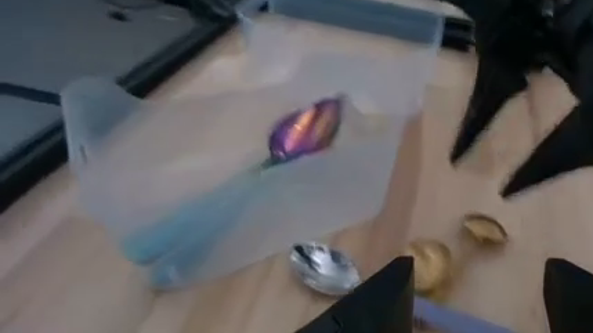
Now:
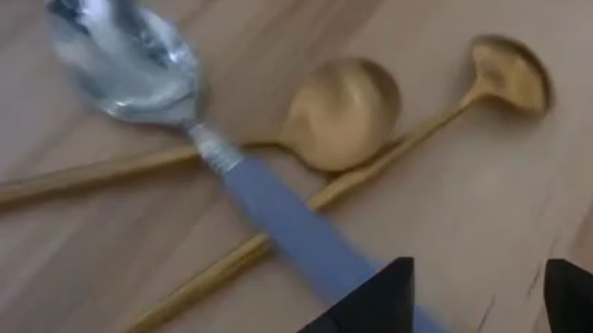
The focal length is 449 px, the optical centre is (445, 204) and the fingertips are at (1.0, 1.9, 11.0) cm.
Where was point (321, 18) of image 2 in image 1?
[389, 229]
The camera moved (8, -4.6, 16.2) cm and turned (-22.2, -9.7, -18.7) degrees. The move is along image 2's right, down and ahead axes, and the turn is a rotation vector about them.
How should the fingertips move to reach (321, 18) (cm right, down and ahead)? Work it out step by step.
In image 1: (389, 229)
Lens distortion: small
Corrected for the turn = (389, 229) rotated by (22.2, 9.7, 18.7) degrees = (488, 45)
Shift in x = 488 − 321 = 167 px
Pixels from centre = 488 − 445 = 43 px
Depth = (focal length × move right − pixels from centre × move ahead) ÷ shift = (449 × 8 − 43 × 16.2) ÷ 167 = (3592 − 696.6) ÷ 167 = 2895.4 ÷ 167 = 17.3 cm
Right of the camera = (x − centre x) × depth ÷ focal length = (321 − 445) × 17.3 ÷ 449 = -4.8 cm
Down from the camera = (y − centre y) × depth ÷ focal length = (18 − 204) × 17.3 ÷ 449 = -7.2 cm
From the fingertips = (right, down, depth) − fingertips = (-4.8, -7.2, 17.3) − (1.0, 1.9, 11.0) = (-5.8, -9.1, 6.3) cm
Would closing now pinch that exact spot? no
